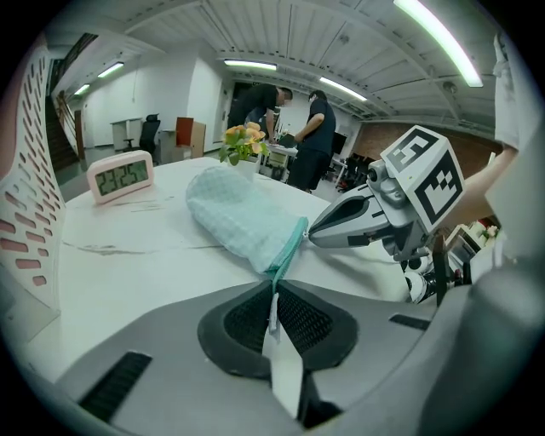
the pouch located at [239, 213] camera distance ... 17.8 centimetres
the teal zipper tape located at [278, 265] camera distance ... 13.7 centimetres
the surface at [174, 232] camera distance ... 15.1 centimetres
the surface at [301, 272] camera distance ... 15.3 centimetres
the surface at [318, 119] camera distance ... 90.6 centimetres
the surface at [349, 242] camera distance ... 14.1 centimetres
